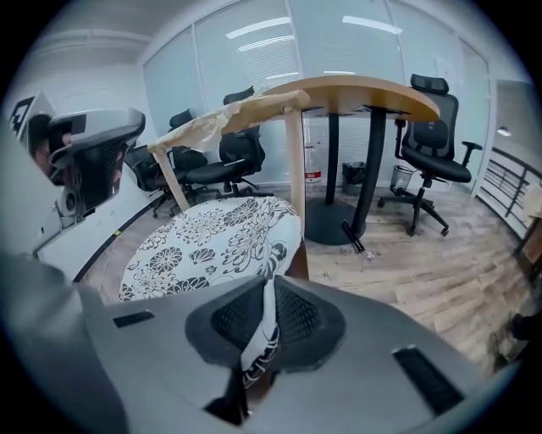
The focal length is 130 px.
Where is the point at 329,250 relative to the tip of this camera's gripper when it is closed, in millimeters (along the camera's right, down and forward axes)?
(355, 165, 589)

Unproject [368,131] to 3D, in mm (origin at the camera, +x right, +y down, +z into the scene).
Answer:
(983, -824, 952)

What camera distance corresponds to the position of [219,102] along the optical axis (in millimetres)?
1083

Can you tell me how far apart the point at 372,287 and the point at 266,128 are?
1.552 m

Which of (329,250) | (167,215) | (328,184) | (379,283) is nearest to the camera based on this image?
(379,283)

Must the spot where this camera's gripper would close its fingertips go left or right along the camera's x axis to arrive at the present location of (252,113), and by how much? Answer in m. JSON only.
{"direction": "left", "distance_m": 0.026}

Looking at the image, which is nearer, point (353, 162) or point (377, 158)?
point (377, 158)

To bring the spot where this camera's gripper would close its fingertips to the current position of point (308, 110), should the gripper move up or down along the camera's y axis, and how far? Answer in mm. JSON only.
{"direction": "up", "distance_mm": 543}

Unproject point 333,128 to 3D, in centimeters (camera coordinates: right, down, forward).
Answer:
(43.1, -59.1, 72.9)

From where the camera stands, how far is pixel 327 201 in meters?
1.076

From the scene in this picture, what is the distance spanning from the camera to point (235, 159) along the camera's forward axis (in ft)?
3.895

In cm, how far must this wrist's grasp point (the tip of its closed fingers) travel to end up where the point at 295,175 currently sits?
17.7

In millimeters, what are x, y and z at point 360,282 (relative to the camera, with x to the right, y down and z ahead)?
(439, 340, 502)

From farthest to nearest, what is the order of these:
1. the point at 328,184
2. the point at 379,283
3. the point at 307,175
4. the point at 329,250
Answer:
the point at 307,175 > the point at 328,184 > the point at 329,250 > the point at 379,283

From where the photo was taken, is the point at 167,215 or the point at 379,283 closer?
the point at 379,283

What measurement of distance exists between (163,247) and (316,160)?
129.7cm

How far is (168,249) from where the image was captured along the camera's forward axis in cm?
23.7

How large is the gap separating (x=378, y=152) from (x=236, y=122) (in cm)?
63.2

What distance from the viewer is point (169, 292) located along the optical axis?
6.32 inches

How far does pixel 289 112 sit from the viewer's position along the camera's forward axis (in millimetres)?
160

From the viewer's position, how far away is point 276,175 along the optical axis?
148.9 cm

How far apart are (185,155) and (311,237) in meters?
1.623

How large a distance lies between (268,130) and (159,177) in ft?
4.670

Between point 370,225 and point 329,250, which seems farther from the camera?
point 370,225

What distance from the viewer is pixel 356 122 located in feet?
3.085

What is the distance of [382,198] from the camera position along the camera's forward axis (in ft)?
3.014

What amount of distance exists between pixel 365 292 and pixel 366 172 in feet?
1.959
